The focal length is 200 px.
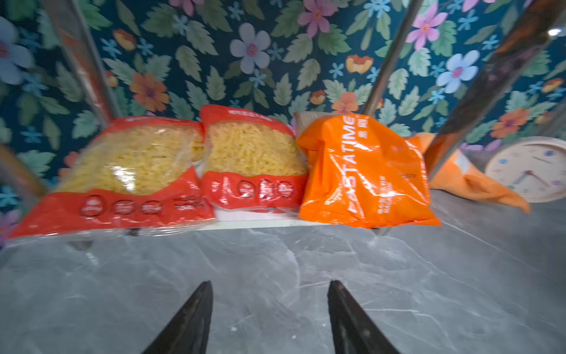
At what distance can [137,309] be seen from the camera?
0.23 meters

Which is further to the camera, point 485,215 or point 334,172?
point 485,215

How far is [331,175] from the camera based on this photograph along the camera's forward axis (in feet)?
0.79

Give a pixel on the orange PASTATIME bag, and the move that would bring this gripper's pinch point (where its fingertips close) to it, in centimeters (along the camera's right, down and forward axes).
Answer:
[364,171], offset (11.7, -6.0, 15.2)

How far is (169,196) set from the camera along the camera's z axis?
0.24m

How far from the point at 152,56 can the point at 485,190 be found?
72.4 centimetres

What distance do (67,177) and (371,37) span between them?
574 mm

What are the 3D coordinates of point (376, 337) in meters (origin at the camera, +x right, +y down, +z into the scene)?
(0.035, 0.049, 0.065)

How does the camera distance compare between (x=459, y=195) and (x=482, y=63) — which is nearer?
(x=459, y=195)

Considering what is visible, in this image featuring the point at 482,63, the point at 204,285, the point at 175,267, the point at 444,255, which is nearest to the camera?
the point at 204,285

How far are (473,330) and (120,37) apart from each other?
753mm

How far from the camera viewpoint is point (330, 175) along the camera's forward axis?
0.24 m

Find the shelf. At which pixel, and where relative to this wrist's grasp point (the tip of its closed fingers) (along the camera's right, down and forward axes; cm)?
(260, 221), offset (-1.4, 0.1, 16.4)

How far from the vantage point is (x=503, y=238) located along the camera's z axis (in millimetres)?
358

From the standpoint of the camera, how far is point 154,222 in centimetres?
21.8

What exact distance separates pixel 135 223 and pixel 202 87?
0.37m

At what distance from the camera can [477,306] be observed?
271 mm

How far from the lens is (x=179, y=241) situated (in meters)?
0.29

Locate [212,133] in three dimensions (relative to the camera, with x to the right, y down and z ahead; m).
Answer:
(-0.088, -0.063, 0.291)
